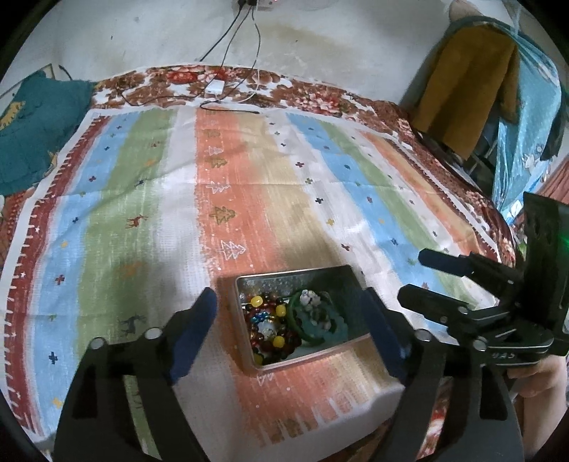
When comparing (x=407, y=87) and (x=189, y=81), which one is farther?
(x=407, y=87)

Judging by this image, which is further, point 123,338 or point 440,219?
point 440,219

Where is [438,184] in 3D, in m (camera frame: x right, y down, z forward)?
(0.663, -0.224, 0.781)

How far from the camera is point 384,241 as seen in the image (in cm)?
41.2

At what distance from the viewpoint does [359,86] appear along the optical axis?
1017 millimetres

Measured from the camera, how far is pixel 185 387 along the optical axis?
6.49 inches

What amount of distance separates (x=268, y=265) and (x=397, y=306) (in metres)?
0.218

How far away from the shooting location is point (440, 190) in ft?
2.431

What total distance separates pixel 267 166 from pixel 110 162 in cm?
35.7

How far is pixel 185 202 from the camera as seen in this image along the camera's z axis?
1.074 ft

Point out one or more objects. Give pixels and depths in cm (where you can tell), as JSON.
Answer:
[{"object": "teal cushion", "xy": [31, 134]}, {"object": "striped cloth", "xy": [142, 213], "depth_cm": 28.8}, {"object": "open metal tin", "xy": [285, 275], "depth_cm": 22.8}, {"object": "green bangle", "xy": [312, 322]}]

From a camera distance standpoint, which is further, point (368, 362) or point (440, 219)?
point (440, 219)

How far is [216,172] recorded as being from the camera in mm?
392

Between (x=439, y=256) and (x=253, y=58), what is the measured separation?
42.28 inches

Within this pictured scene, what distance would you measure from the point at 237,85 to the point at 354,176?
2.088 ft

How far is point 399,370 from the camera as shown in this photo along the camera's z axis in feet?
0.196

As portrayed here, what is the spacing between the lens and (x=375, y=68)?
36.39 inches

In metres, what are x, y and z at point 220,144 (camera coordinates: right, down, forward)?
(-0.158, -0.211, 0.464)
